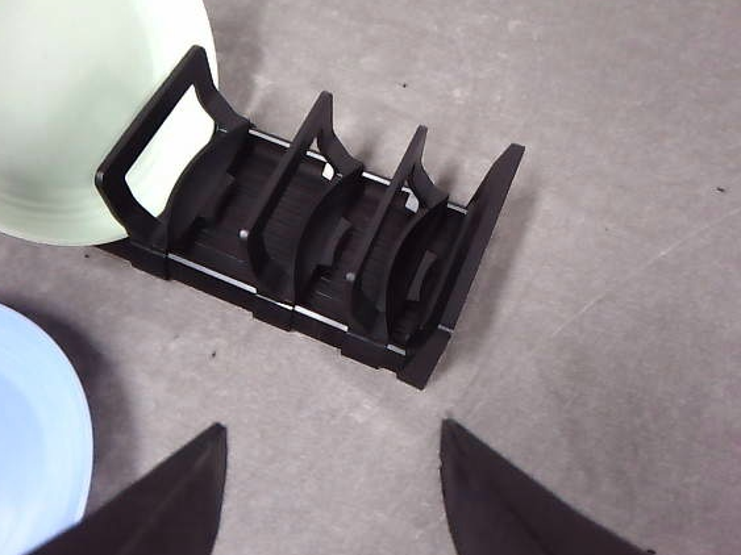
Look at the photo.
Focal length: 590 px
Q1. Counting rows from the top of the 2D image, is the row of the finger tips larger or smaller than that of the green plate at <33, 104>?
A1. The row number is larger for the finger tips.

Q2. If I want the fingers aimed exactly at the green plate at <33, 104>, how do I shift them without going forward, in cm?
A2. 16.0 cm left and 5.4 cm up, roughly.

